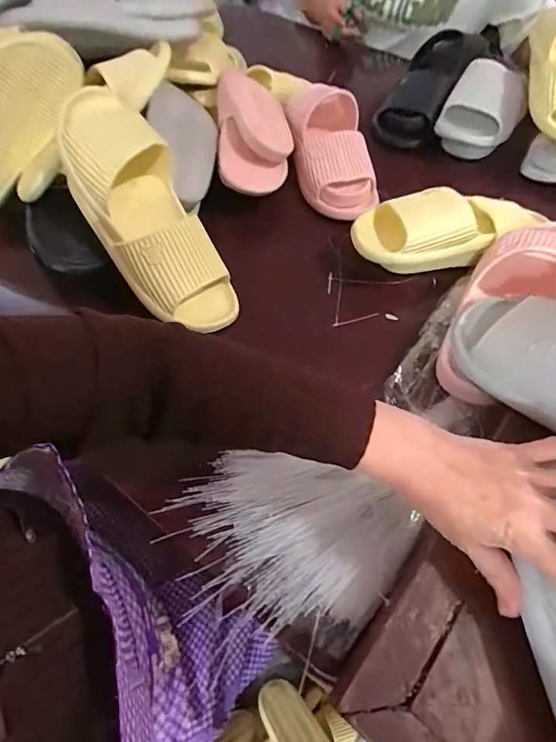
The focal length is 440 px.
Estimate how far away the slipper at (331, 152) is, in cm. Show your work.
Opposite edges: (314, 83), (349, 221)
Actual size across the line of sight ≈ 22.1 cm
Size in pixels = √((349 − 314)² + (221 − 83)²) = 142 px
Depth = focal length × actual size / size in pixels = 440 × 22.1 / 142 = 68.5 cm
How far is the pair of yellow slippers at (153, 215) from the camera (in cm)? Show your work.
Opposite edges: (82, 86), (206, 333)
Actual size across the line of sight ≈ 31.9 cm
Size in pixels = √((206 − 82)² + (333 − 86)²) = 276 px
Depth = focal length × actual size / size in pixels = 440 × 31.9 / 276 = 50.9 cm
